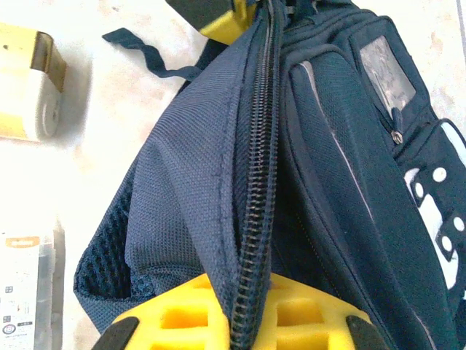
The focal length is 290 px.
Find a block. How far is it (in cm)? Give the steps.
Location: (25, 80)
Opposite edges: (33, 29), (33, 141)
Span in the image = 141 - 29 = 112 px
Real span ~ 8.8 cm
Distance from the camera = focal length * real span / span in the image = 290 * 8.8 / 112 = 22.8 cm
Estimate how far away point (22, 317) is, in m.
0.224
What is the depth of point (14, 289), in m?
0.224
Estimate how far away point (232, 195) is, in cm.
8.0
